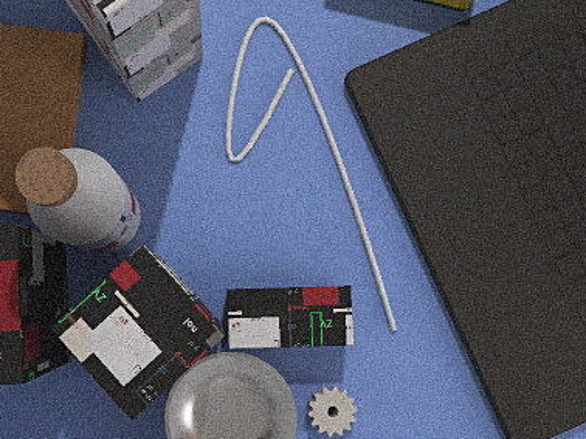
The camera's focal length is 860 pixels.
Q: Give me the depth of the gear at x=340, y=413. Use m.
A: 0.653 m
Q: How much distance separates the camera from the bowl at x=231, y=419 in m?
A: 0.657 m
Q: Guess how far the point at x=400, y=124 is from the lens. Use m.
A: 0.680 m
